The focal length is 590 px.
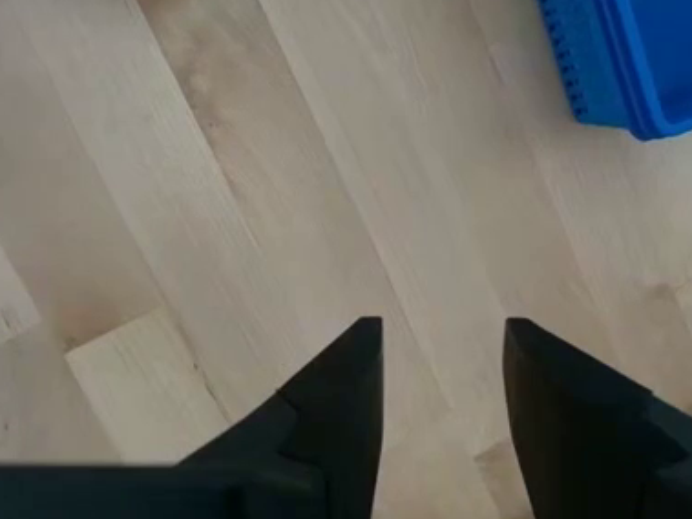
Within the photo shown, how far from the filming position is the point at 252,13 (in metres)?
0.262

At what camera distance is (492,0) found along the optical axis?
0.283 m

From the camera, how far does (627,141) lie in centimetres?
30.0

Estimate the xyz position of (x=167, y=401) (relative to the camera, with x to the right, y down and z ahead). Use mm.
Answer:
(-77, 61, 261)

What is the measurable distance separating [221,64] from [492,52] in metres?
0.129

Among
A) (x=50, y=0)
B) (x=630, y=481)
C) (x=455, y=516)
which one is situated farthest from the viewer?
(x=455, y=516)

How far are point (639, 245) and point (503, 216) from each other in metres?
0.081

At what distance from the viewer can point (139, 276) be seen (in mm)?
257

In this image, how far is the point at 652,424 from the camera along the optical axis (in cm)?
6.6

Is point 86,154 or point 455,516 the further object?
point 455,516

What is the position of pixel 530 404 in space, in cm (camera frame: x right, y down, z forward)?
(2.8, 2.2, 8.8)

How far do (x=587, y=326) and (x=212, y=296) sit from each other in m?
0.188

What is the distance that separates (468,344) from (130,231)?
163 mm

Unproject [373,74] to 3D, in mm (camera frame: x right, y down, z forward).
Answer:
(13, -86, 273)

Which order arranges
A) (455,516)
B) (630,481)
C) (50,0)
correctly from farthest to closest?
1. (455,516)
2. (50,0)
3. (630,481)

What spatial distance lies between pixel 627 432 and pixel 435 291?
0.219 m

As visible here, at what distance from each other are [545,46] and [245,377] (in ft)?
0.709

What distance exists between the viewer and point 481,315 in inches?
11.33

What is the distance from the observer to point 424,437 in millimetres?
285

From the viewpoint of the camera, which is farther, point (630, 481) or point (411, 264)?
point (411, 264)

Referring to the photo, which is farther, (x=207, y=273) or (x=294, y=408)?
(x=207, y=273)

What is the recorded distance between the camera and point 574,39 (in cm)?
26.4

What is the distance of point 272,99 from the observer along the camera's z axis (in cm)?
26.5
